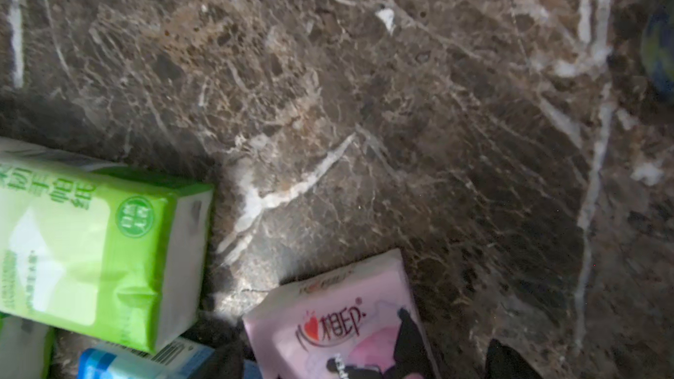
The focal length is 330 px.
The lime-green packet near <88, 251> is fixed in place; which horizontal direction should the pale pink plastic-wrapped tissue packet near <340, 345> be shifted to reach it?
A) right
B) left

B

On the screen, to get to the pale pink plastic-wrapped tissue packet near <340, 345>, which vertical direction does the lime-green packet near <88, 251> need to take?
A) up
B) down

B

